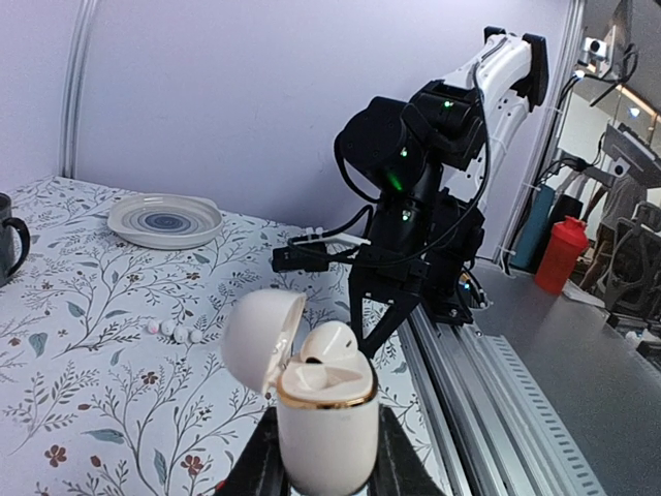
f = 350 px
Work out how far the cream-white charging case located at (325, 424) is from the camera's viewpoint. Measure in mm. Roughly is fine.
~59 millimeters
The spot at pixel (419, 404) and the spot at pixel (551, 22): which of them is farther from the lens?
The spot at pixel (551, 22)
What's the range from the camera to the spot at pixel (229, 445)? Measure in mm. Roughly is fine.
~215 millimeters
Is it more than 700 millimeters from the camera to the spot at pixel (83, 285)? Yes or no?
No
